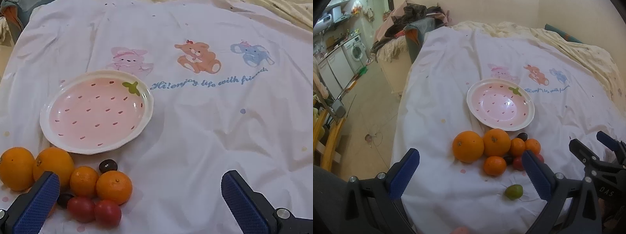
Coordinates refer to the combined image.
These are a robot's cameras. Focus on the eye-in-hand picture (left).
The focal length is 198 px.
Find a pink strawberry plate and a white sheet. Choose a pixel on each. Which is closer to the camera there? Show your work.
Pink strawberry plate: at (97, 112), depth ≈ 35.3 cm
White sheet: at (213, 144), depth ≈ 27.4 cm
Compare the depths: 27.4 < 35.3
Answer: white sheet
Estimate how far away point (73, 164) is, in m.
0.25
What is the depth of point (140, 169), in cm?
26.0
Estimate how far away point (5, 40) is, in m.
0.71
